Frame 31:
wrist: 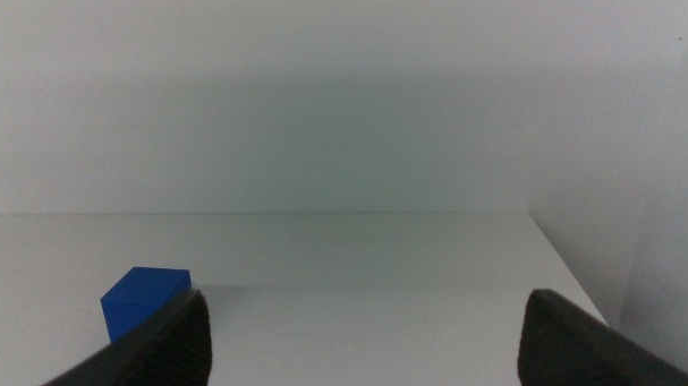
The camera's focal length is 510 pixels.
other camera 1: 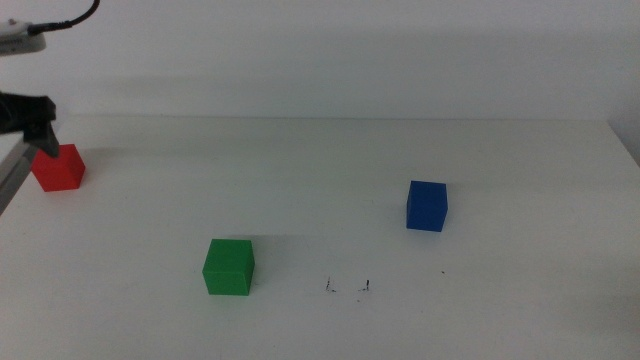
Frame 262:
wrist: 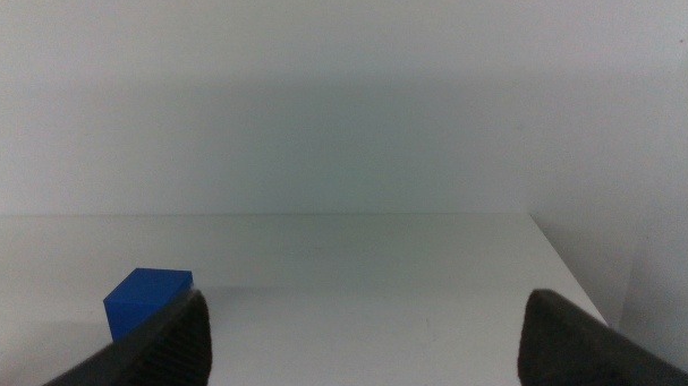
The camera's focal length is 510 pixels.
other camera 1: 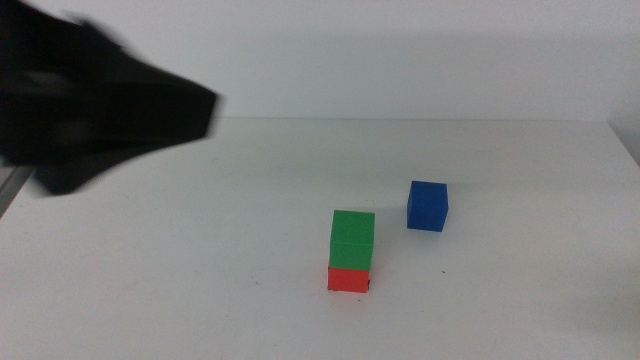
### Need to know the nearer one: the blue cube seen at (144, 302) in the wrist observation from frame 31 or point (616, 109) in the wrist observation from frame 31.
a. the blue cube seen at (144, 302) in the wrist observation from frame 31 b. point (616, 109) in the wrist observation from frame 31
a.

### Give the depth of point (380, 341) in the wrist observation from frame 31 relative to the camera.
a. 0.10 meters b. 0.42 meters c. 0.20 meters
b.

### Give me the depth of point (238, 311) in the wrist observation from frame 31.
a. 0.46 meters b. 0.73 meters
a.

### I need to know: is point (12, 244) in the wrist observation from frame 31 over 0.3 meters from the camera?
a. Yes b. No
a.

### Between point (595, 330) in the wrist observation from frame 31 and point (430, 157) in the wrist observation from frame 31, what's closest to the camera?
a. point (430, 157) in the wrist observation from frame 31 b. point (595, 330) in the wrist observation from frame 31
b.

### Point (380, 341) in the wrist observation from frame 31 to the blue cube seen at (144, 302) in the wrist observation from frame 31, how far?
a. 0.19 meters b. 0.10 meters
a.

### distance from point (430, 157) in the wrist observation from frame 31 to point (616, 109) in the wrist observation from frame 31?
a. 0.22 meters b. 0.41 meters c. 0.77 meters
a.

